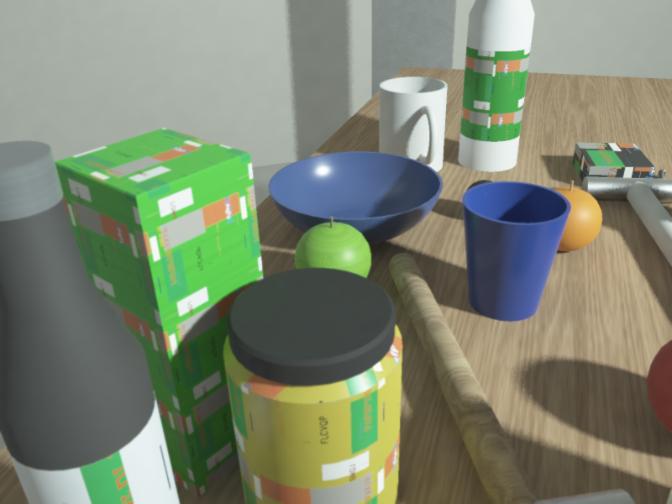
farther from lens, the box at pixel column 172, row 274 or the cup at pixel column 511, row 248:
The cup.
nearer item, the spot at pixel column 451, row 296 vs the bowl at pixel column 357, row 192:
The spot at pixel column 451, row 296.
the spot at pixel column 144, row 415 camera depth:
25.1cm.
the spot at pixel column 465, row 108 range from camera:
77.4cm.
